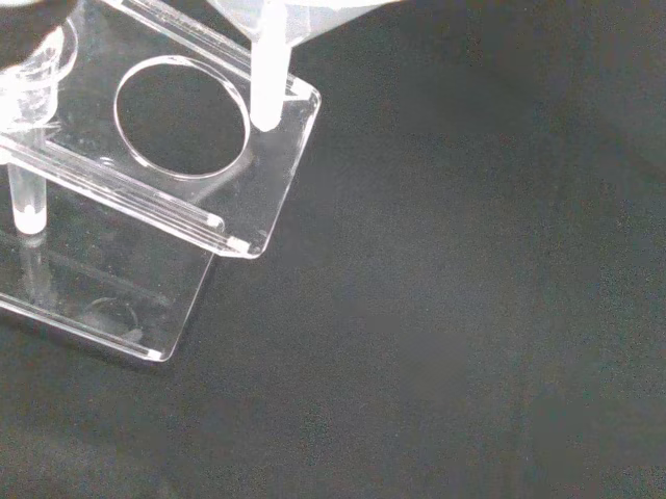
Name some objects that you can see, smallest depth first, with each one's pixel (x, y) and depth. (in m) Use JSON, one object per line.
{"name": "clear plastic funnel", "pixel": [29, 88], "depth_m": 0.206}
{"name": "clear acrylic rack", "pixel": [108, 243], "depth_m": 0.371}

